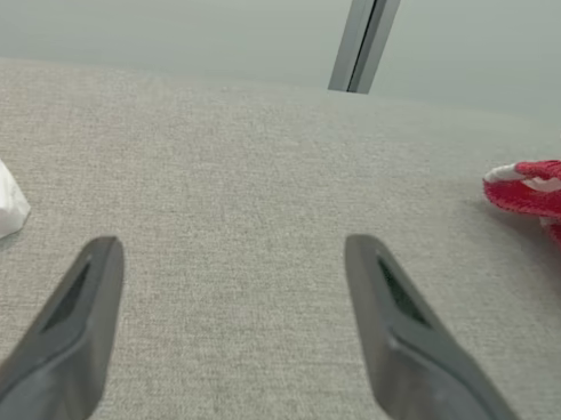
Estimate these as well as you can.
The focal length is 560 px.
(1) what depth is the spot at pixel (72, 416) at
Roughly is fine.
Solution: 8 centimeters.
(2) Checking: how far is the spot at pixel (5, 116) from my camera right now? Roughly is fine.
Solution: 32 centimeters.
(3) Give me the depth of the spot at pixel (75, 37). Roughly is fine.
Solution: 68 centimeters.
